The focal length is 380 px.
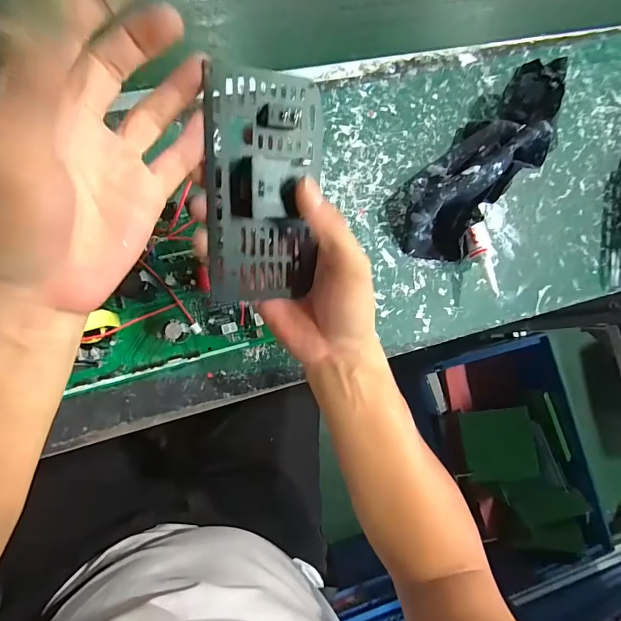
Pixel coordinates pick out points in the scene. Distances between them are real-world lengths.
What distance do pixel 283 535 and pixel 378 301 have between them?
31.3 centimetres

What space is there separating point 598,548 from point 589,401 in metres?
0.426

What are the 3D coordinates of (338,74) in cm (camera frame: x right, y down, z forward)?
(2.7, -23.1, 37.1)

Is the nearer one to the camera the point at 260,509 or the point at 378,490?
the point at 378,490

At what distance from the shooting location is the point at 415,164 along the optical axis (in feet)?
1.225

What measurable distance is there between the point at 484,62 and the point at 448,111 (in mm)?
74

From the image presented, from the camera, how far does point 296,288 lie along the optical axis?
25.8 cm

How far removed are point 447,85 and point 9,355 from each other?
431 mm

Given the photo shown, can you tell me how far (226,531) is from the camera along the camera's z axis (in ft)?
1.409

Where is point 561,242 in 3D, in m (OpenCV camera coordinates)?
(0.261, -0.070, 0.393)

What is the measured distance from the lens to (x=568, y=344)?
3.828 feet

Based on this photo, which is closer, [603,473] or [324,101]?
[324,101]

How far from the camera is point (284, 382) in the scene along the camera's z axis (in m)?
0.339

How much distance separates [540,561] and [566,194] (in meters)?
0.885

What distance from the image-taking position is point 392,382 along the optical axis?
28.5 centimetres

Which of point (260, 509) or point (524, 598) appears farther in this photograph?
point (524, 598)

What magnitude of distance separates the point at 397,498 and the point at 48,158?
0.304 metres

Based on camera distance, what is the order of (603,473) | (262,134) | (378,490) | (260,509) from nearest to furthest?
(262,134) < (378,490) < (260,509) < (603,473)

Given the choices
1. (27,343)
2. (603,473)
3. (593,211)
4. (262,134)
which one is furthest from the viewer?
(603,473)

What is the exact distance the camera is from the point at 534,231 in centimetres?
38.9

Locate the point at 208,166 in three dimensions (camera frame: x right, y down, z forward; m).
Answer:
(-0.059, -0.082, 0.217)

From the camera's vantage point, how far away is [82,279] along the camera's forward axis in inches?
7.04

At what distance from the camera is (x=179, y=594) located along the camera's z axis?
1.030 feet
